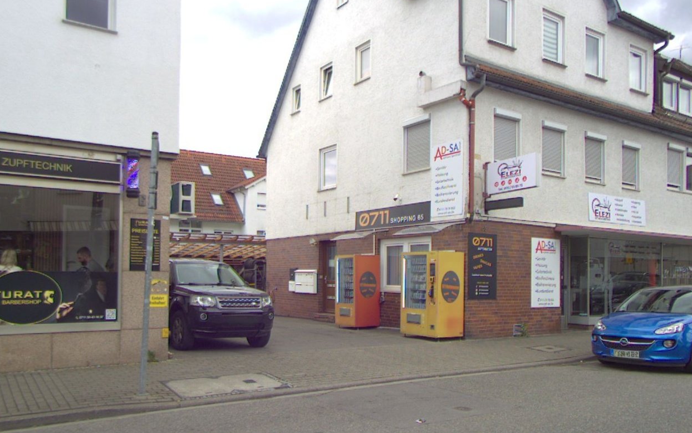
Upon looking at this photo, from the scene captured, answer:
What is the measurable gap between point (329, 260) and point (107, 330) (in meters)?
10.1

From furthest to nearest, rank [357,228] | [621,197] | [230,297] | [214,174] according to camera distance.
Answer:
[214,174] → [621,197] → [357,228] → [230,297]

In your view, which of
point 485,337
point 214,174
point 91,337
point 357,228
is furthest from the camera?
point 214,174

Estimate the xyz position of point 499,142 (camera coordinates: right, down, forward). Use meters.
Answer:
(3.75, -1.73, 14.21)

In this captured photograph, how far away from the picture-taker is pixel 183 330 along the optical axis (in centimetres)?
951

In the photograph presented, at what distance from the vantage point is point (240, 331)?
9.80m

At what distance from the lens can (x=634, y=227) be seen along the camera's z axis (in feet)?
57.6

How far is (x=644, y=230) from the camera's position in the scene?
16445 mm

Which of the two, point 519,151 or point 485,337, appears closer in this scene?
point 485,337

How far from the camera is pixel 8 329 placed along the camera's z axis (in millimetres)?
7245

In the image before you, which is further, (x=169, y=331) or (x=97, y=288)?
(x=169, y=331)

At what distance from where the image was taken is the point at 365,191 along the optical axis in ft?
52.2

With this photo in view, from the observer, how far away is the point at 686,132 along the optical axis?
1916 cm

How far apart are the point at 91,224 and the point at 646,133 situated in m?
16.6

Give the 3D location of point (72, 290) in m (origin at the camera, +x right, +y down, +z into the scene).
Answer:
(-4.10, 1.06, 7.81)

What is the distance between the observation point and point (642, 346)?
32.4 feet

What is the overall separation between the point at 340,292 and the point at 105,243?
725cm

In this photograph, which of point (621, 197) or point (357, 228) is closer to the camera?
point (357, 228)

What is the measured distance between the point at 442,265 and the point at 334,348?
3645mm

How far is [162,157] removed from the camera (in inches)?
346

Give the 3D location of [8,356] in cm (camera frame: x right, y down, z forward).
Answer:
(-479, 190, 721)

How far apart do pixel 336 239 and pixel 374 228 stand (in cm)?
195

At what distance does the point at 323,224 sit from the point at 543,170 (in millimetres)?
6437
